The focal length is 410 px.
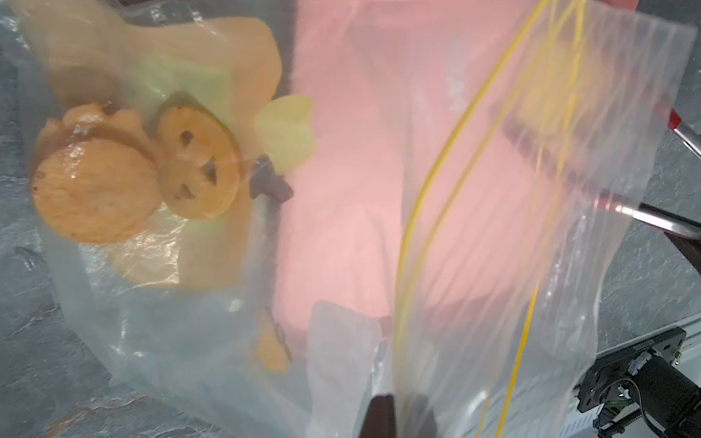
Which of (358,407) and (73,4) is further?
(358,407)

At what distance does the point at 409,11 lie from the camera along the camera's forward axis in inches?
8.00

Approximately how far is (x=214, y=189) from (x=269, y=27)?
0.07 m

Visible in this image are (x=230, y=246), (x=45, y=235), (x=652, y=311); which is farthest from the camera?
(x=652, y=311)

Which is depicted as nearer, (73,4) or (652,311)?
(73,4)

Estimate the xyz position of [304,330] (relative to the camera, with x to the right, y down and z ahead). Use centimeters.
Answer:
(-2.6, 6.4, 26.7)

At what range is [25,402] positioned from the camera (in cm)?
22.1

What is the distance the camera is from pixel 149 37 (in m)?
0.17

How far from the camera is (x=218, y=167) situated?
194 mm

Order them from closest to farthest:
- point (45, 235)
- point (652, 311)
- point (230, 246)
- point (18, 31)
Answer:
1. point (18, 31)
2. point (45, 235)
3. point (230, 246)
4. point (652, 311)

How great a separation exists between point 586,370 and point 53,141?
521 mm

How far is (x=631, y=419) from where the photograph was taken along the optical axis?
56.8 cm

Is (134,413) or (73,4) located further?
(134,413)

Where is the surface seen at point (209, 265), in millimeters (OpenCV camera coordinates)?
(-70, 21, 220)

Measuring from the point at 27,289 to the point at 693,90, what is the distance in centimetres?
47.8

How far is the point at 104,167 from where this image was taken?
0.18 m

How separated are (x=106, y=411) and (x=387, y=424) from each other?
211 millimetres

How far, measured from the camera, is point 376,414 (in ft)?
0.29

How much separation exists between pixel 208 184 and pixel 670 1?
337mm

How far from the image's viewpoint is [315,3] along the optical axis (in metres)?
0.18

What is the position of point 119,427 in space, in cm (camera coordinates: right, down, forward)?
(-12.3, 10.5, 24.8)

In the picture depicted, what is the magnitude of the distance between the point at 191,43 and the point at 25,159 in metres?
0.08

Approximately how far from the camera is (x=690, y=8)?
0.921ft
